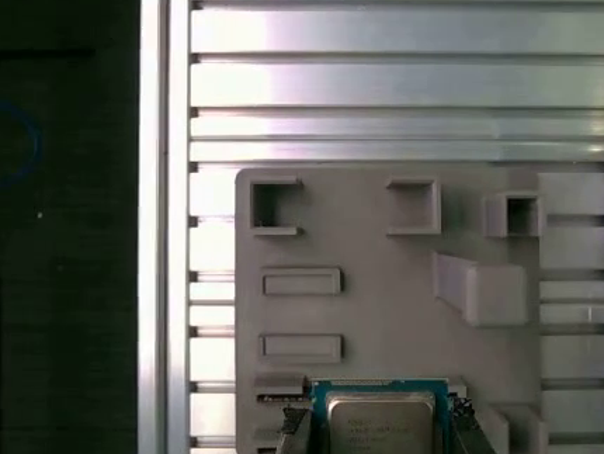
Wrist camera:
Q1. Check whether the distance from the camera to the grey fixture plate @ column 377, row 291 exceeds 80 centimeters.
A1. No

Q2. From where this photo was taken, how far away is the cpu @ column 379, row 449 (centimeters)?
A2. The camera is 15.0 centimeters from the cpu @ column 379, row 449.

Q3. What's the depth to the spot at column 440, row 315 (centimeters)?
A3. Estimated at 39.2 centimeters.

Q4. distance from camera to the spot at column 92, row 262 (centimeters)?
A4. I'd say 128.8 centimeters.

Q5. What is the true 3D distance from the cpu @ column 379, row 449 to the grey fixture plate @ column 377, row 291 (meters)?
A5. Around 0.248 meters.

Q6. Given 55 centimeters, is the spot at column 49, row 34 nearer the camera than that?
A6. No

